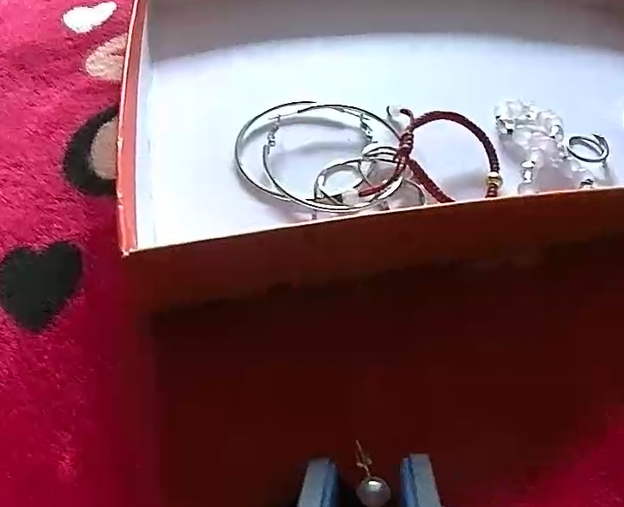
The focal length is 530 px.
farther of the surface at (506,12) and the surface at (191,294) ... the surface at (506,12)
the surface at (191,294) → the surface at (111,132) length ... 4 inches
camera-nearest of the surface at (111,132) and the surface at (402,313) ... the surface at (402,313)
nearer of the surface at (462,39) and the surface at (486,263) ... the surface at (486,263)
